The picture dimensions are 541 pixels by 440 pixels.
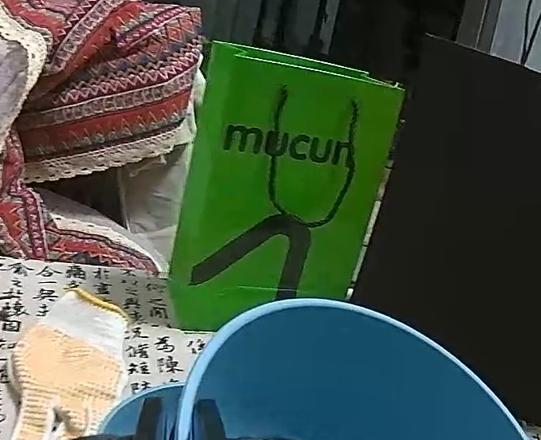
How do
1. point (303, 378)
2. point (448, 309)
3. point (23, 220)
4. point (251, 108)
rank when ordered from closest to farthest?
point (303, 378) → point (251, 108) → point (448, 309) → point (23, 220)

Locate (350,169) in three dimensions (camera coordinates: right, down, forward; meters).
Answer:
(0.077, -0.048, 0.565)

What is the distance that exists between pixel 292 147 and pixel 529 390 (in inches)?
14.01

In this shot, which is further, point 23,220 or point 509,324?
point 23,220

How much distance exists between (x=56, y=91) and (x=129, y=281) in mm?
534

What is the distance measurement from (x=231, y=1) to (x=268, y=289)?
5.317ft

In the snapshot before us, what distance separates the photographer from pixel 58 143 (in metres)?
1.048

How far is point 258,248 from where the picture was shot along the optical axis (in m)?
0.586

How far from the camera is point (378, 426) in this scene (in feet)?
0.756

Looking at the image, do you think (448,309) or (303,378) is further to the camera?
(448,309)

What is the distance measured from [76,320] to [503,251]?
418mm

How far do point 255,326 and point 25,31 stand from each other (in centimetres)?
97.6

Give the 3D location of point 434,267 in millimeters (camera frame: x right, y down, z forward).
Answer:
(169, 46, 594)

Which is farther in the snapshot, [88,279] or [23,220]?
[23,220]

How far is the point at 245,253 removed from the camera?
0.586m

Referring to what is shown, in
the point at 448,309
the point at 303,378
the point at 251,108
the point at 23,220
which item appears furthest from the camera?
the point at 23,220

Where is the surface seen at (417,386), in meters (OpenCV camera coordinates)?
(0.061, 0.065, 0.229)

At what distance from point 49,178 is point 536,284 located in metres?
0.883

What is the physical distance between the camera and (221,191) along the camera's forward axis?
0.552 metres

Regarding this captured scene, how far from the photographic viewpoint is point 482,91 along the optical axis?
0.540 meters

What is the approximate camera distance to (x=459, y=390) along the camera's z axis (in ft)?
0.739

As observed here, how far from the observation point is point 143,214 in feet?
4.155

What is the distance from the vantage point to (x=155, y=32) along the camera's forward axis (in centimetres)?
107.7
